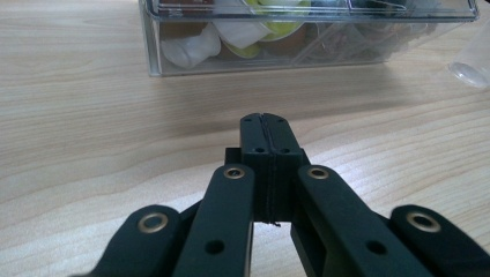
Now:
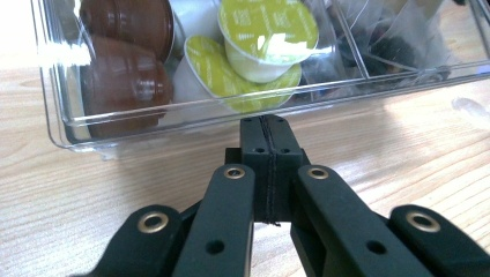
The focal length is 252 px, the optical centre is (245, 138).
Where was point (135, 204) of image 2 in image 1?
[176, 106]
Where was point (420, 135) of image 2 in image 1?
[415, 86]
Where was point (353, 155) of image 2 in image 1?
[354, 93]
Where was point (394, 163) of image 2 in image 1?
[390, 102]
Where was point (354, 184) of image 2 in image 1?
[353, 112]
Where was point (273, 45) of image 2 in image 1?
out of view
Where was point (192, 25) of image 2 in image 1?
out of view
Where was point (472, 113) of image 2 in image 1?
[466, 75]
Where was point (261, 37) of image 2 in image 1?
out of view
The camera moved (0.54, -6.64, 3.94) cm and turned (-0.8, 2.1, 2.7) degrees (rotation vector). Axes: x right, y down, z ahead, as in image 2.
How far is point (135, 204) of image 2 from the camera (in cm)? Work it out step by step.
Match in image 1: (176, 106)
Lens distortion: small
Without the rotation = (176, 106) rotated by (0.8, -2.1, -2.7) degrees = (164, 106)
Parallax in y = 106 - 204 = -98 px
Pixels from centre = 106 - 138 = -32 px
Depth = (focal length * move down - pixels from centre * move ahead) / parallax = (252 * (-6.64) - (-32) * 3.94) / (-98) = (-1673.28 - (-126.08)) / (-98) = -1547.2 / (-98) = 15.8 cm
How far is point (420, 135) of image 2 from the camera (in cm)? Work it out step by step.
Match in image 1: (415, 86)
Lens distortion: small
Without the rotation = (415, 86) rotated by (0.8, -2.1, -2.7) degrees = (400, 76)
Parallax in y = 76 - 135 = -59 px
Pixels from centre = 76 - 138 = -62 px
Depth = (focal length * move down - pixels from centre * move ahead) / parallax = (252 * (-6.64) - (-62) * 3.94) / (-59) = (-1673.28 - (-244.28)) / (-59) = -1429 / (-59) = 24.2 cm
